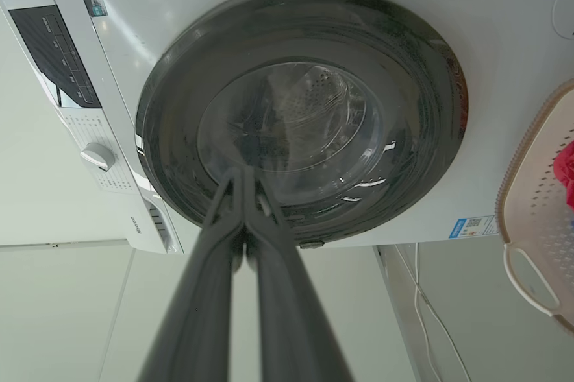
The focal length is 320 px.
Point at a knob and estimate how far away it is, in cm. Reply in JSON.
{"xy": [97, 155], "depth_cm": 54.7}
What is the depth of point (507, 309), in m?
0.726
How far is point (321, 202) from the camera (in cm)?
61.8
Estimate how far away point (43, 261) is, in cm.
170.3
